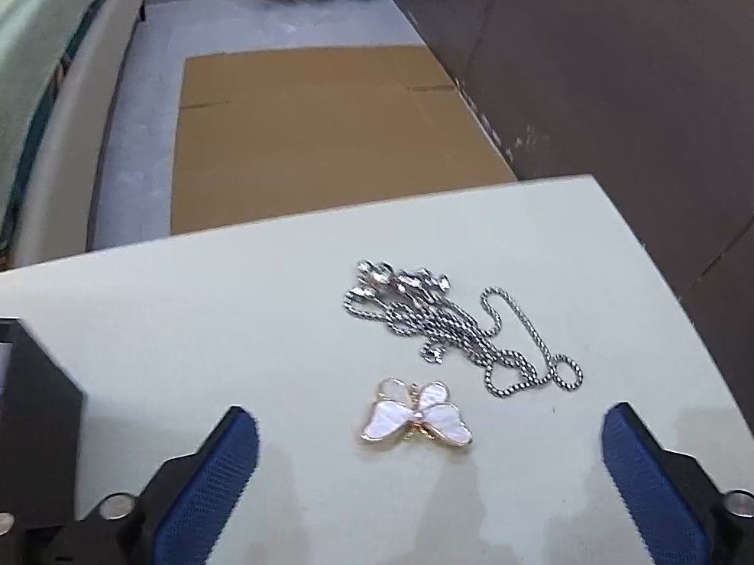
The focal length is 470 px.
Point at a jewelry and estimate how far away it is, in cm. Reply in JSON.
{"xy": [412, 305], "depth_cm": 20.4}
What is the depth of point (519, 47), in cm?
87.5
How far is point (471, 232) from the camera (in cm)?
24.0
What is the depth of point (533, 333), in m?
0.212
